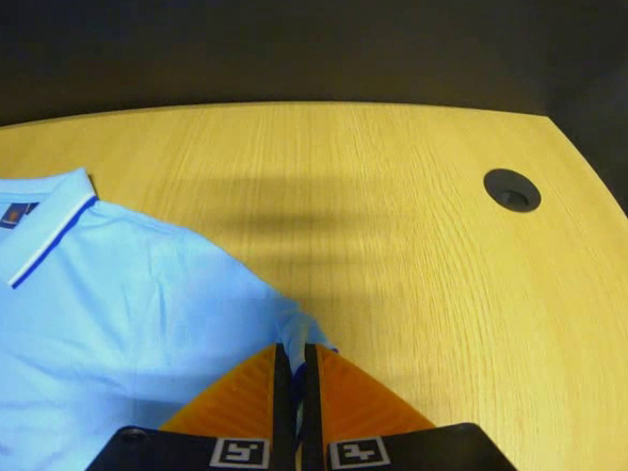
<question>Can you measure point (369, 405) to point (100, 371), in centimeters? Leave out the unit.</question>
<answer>15.0</answer>
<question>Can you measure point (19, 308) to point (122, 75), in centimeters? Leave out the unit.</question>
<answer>25.3</answer>
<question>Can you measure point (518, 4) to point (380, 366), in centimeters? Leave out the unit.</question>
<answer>31.7</answer>
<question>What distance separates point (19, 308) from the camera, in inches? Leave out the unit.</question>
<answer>6.5</answer>
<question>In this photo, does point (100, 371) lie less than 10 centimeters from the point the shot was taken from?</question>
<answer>nope</answer>
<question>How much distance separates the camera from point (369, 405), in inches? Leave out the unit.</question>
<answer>3.9</answer>
